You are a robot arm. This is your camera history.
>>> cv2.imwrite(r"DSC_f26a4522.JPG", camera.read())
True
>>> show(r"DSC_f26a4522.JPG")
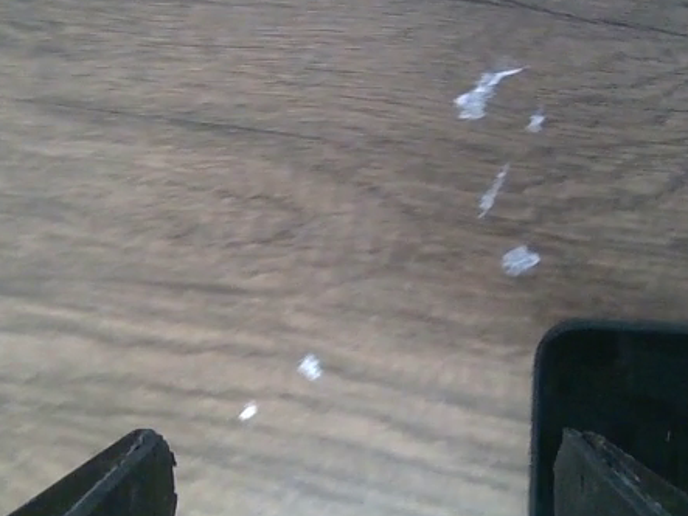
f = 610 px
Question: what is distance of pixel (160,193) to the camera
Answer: 0.189 metres

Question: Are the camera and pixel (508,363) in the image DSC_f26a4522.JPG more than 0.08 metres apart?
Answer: Yes

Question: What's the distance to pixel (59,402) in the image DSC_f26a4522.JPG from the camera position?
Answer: 0.193 metres

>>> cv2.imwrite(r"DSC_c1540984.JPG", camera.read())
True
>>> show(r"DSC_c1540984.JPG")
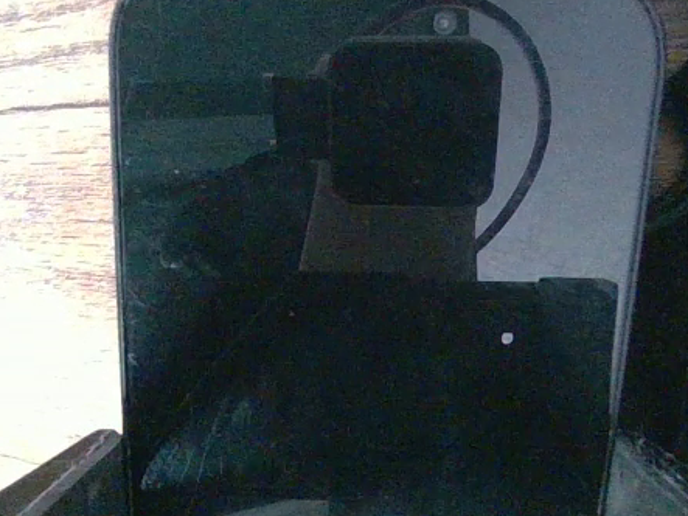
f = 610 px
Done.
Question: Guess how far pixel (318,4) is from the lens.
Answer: 0.075 metres

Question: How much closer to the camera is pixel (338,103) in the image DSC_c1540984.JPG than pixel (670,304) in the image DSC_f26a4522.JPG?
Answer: 0.066 metres

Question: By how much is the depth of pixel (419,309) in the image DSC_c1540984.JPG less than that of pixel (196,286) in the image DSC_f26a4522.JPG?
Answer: 0.102 metres

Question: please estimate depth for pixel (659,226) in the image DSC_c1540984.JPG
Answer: 0.088 metres

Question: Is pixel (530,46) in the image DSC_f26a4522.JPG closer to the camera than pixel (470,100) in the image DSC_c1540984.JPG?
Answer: No

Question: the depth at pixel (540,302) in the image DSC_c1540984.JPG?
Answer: 0.079 metres

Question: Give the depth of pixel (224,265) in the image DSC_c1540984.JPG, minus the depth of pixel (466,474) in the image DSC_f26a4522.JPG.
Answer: -0.072 metres

